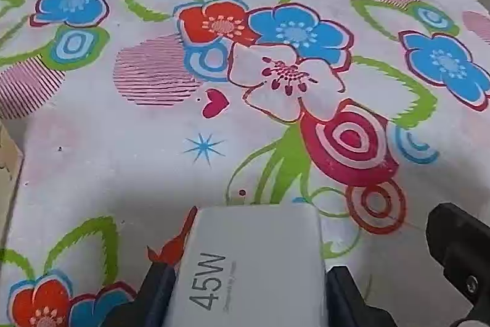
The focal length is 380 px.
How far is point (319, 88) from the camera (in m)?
0.209
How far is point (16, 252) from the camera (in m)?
0.143
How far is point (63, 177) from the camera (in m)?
0.166
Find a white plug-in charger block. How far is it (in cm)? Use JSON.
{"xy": [248, 318], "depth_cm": 9.2}
